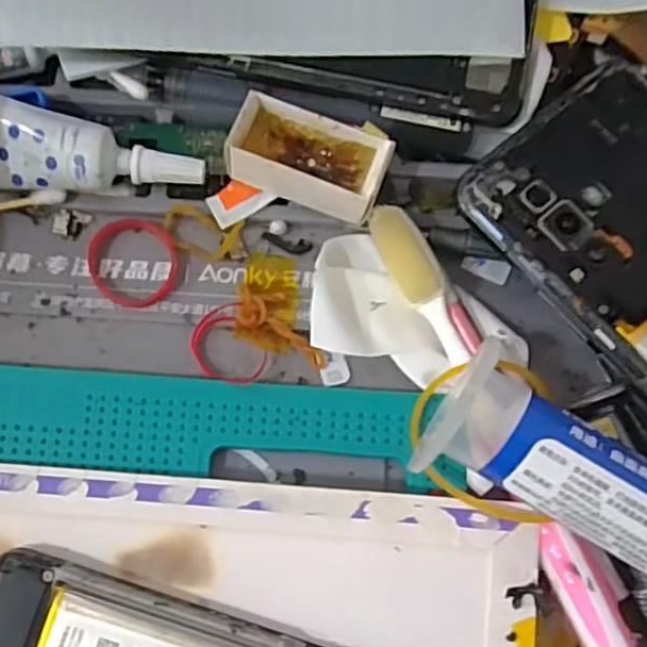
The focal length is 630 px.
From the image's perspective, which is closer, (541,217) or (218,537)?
(218,537)

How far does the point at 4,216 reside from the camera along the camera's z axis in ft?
0.682

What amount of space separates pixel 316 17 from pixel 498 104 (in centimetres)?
6.3

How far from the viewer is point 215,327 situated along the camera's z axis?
0.204m

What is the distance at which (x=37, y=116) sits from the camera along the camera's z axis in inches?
7.72

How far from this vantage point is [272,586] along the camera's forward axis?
0.548 ft

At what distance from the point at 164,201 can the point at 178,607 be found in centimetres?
12.9

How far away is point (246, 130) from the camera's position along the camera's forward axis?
205mm

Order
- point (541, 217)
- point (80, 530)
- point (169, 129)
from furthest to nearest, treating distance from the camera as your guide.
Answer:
point (169, 129), point (541, 217), point (80, 530)

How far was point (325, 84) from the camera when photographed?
0.211m

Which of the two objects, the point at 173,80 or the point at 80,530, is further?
the point at 173,80

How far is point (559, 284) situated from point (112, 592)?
0.496 feet

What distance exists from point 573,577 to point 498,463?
0.145 ft

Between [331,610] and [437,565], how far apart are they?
3.2 centimetres

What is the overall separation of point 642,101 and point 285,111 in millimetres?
108

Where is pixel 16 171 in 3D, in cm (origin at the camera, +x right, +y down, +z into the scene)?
(-9.9, -4.7, 20.0)

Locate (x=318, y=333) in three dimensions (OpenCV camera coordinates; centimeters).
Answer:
(-0.3, 0.5, 19.9)

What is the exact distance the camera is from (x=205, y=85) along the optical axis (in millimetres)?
212

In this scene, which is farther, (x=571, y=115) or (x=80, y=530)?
(x=571, y=115)

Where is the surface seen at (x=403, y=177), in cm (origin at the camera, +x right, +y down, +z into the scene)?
(2.4, -4.5, 21.9)

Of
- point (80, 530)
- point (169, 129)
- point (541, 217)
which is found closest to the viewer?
point (80, 530)

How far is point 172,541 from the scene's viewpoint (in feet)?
0.552

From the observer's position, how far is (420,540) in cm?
17.3
